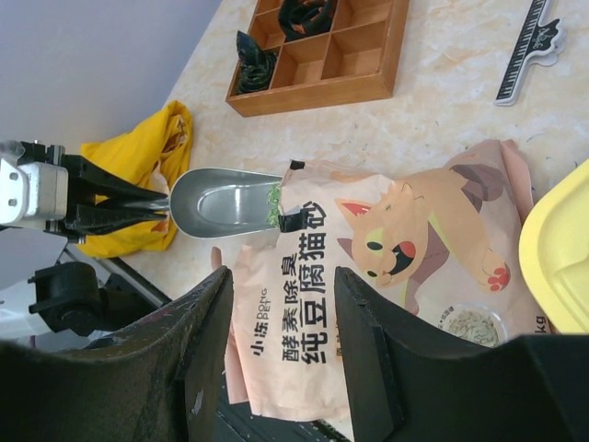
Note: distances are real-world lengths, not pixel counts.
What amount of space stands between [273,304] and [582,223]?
262 millimetres

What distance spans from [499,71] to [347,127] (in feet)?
0.621

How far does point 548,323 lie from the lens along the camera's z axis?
281mm

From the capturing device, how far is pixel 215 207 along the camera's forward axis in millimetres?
429

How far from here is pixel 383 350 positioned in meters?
0.077

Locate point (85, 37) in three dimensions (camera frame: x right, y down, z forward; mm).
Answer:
(-400, -357, 681)

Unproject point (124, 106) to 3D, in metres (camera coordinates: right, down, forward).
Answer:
(-0.368, -0.255, 0.775)

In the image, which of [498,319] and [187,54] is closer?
[498,319]

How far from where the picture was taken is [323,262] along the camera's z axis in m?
0.330

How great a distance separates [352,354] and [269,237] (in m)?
0.384

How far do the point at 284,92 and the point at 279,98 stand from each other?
0.018m

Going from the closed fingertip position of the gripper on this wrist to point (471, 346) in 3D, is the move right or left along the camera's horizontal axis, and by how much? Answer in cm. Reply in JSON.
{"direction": "right", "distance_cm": 3.9}

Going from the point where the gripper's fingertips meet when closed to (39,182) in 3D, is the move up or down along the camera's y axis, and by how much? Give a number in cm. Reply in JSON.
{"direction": "up", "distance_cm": 5.1}

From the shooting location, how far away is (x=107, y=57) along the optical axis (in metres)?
0.719

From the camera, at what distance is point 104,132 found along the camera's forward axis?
0.759 metres

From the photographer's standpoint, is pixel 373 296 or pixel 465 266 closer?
pixel 373 296

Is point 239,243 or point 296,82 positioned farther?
point 296,82

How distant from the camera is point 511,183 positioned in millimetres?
341

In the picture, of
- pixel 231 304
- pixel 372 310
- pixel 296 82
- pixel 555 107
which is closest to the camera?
pixel 372 310

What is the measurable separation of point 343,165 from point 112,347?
0.433 meters

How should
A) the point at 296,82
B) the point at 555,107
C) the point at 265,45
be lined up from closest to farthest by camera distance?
the point at 555,107
the point at 296,82
the point at 265,45

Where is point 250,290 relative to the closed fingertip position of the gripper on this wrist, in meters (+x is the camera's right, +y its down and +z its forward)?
(-0.043, 0.051, 0.240)

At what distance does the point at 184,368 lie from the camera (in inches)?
3.08

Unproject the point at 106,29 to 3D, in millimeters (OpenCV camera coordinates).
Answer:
(-371, -384, 703)

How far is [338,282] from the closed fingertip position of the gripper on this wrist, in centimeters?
2.4

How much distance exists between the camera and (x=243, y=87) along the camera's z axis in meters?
0.565

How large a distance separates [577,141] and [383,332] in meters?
0.384
